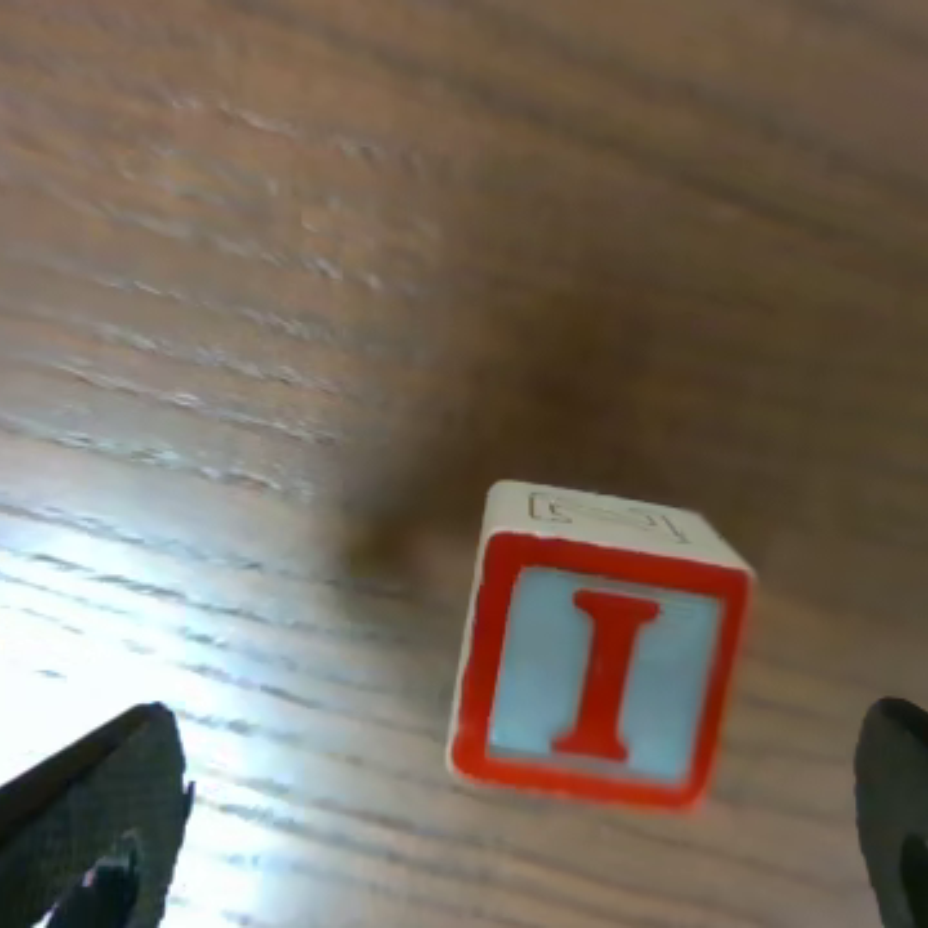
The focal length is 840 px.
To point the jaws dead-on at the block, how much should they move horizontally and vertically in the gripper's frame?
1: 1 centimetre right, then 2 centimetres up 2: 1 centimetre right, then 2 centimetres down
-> 1: 1 centimetre right, then 2 centimetres up
